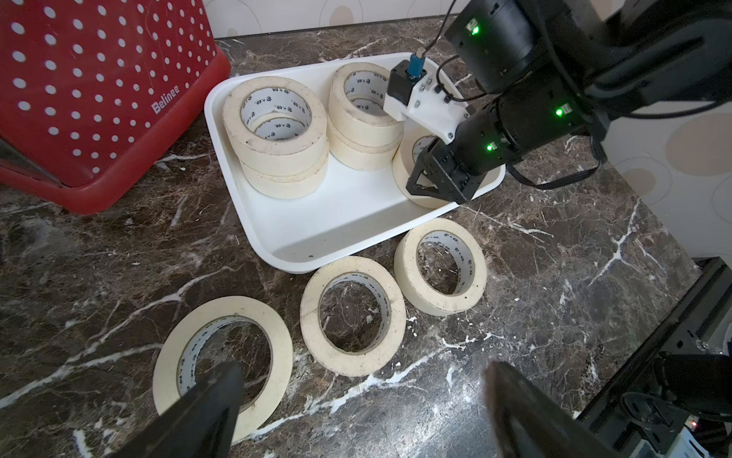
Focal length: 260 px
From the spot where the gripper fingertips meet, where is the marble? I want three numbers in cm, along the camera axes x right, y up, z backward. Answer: (-27.2, 0.2, -17.4)
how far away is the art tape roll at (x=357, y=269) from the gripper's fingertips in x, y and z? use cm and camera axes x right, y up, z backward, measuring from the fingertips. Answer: (-0.7, 0.7, -19.7)
